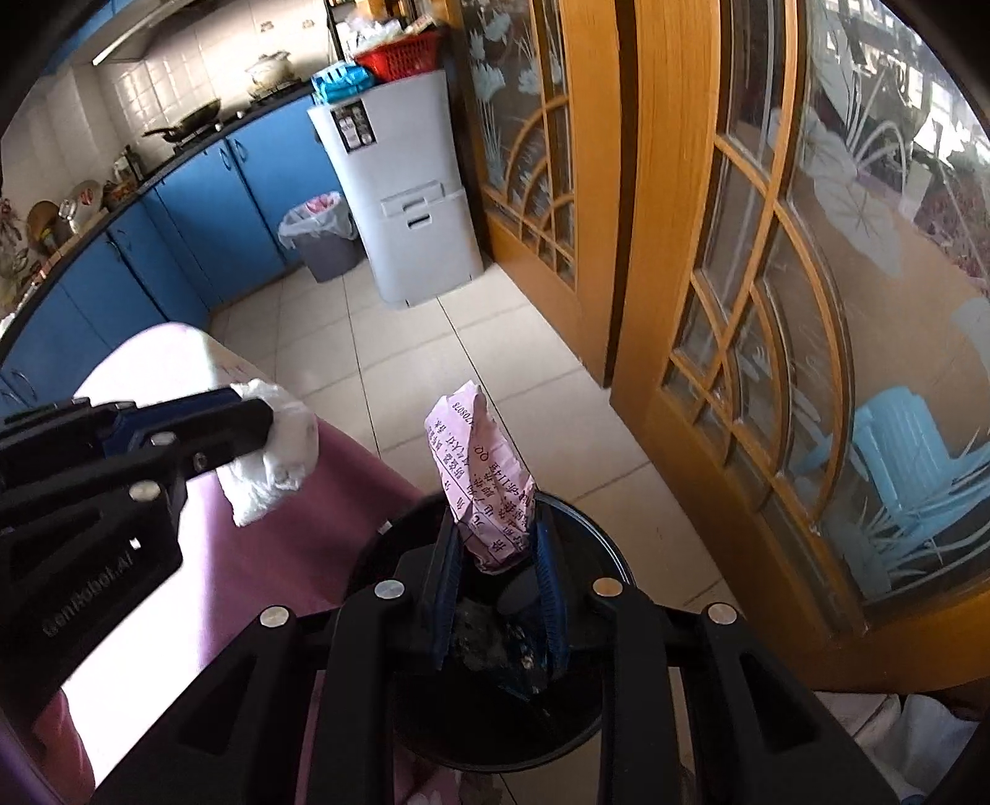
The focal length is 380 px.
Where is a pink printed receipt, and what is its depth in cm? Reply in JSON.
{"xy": [480, 471], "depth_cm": 11.8}
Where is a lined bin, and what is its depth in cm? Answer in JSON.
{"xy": [322, 233], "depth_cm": 118.6}
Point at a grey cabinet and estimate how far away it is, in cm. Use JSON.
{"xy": [409, 199], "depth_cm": 90.2}
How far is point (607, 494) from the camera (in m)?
0.747
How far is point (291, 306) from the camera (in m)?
1.320
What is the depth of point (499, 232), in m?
1.048
